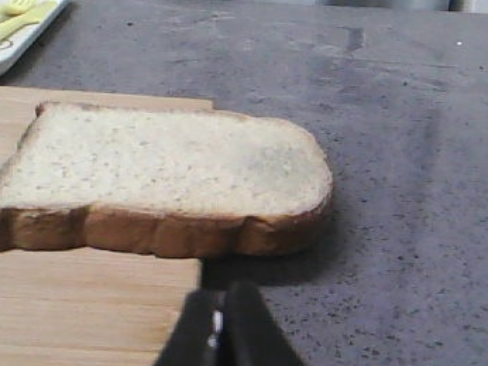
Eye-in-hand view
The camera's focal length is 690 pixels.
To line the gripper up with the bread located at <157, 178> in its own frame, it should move 2.8 centimetres left and 4.0 centimetres down.
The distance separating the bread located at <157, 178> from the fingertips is 17.0 centimetres.
